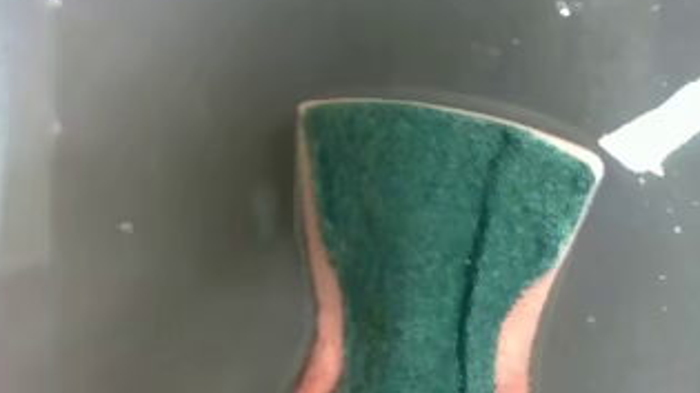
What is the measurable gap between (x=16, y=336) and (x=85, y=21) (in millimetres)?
65

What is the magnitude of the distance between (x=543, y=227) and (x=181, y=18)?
0.09 m

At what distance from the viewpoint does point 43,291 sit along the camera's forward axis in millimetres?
153

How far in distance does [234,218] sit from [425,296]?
0.06 meters

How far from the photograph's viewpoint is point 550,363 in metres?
0.14

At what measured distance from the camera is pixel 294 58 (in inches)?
5.80

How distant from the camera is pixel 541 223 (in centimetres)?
10.6

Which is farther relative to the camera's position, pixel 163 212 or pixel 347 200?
pixel 163 212

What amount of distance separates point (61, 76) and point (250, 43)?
0.125 feet

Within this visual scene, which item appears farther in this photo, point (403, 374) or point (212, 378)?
point (212, 378)

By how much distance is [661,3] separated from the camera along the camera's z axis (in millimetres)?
139

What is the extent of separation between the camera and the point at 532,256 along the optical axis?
10.6 centimetres

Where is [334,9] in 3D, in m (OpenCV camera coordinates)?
(-0.003, -0.037, 0.146)

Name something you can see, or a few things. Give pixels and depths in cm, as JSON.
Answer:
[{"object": "sponge", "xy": [425, 336], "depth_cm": 10.6}]

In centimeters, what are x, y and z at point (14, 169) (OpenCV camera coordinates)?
(-6.6, -0.5, 15.3)

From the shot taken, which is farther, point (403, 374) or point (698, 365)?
point (698, 365)

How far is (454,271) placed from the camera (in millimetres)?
106

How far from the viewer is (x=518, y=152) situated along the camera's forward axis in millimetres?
106
